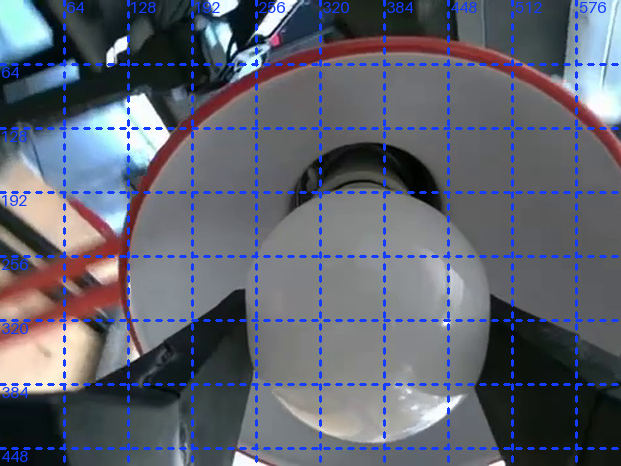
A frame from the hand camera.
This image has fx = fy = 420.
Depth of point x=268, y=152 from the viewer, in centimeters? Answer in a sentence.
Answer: The z-distance from the camera to point x=268, y=152 is 13.6 cm.
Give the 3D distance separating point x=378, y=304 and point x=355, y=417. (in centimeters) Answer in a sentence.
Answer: The vector from point x=378, y=304 to point x=355, y=417 has a length of 2.3 cm.
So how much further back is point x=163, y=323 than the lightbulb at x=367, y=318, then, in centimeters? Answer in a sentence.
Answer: Point x=163, y=323 sits deeper in the scene than the lightbulb at x=367, y=318, by 7.3 cm.
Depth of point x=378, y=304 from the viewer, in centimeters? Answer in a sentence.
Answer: The camera sees point x=378, y=304 at a depth of 7.9 cm.
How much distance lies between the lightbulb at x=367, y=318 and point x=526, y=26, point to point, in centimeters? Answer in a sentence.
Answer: In the real scene, the lightbulb at x=367, y=318 and point x=526, y=26 are separated by 380.2 cm, point to point.
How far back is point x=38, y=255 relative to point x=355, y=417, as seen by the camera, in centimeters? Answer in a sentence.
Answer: Along the viewing axis, point x=38, y=255 lies beyond point x=355, y=417 by 60.0 cm.
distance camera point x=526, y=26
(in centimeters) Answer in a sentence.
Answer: Point x=526, y=26 lies at roughly 312.6 cm from the camera.
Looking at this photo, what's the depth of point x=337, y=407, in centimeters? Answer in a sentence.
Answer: The distance between the lens and point x=337, y=407 is 8.2 cm.
